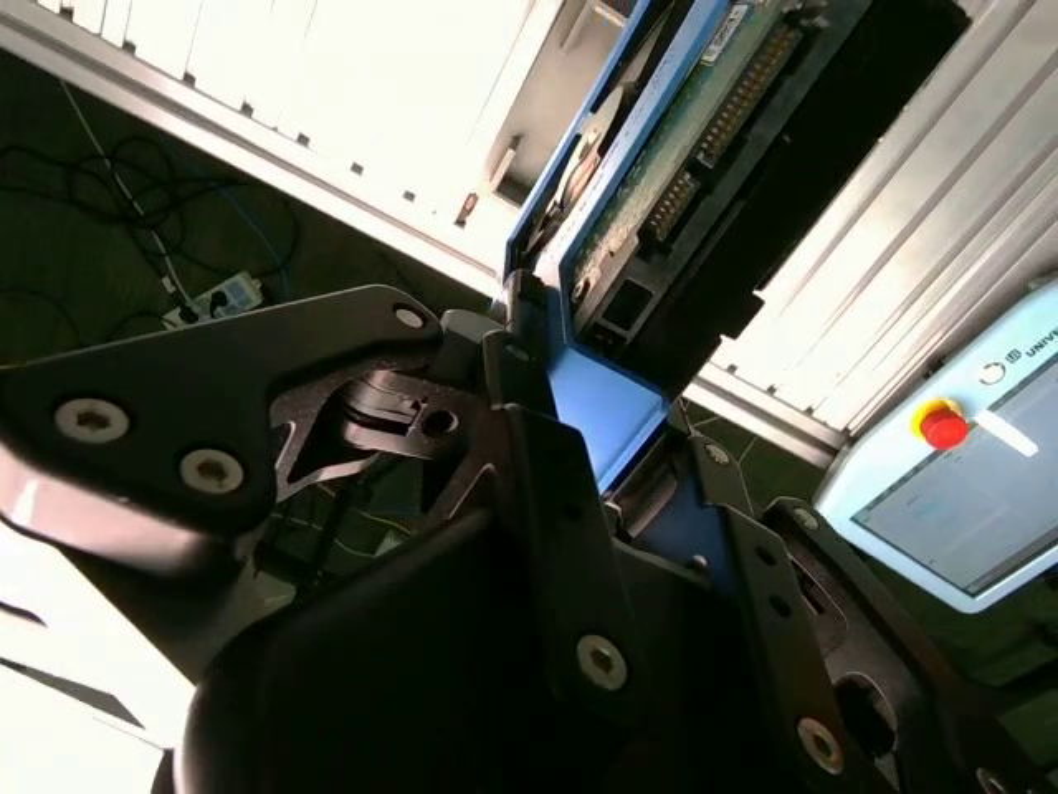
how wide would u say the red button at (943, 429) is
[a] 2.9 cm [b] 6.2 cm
[a] 2.9 cm
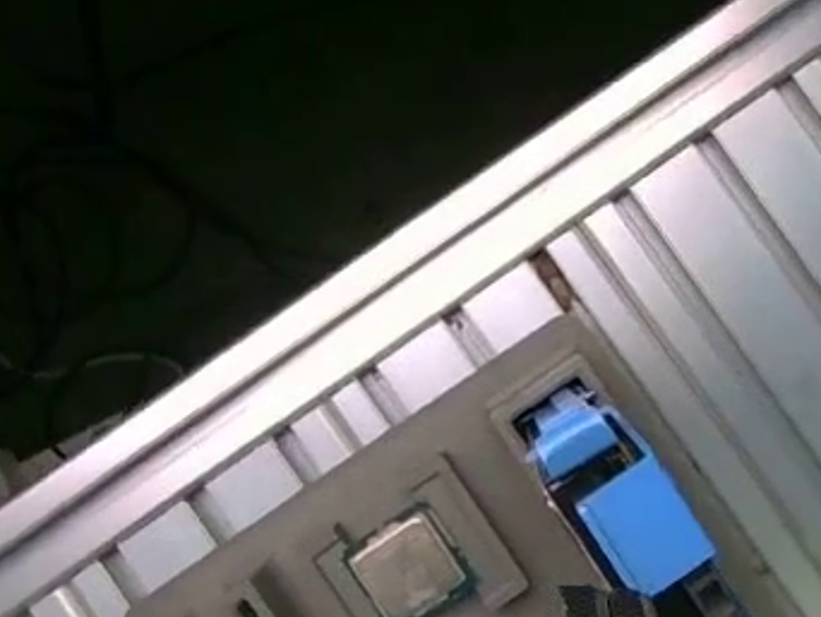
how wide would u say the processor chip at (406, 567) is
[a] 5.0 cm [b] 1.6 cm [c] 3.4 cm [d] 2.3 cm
[c] 3.4 cm
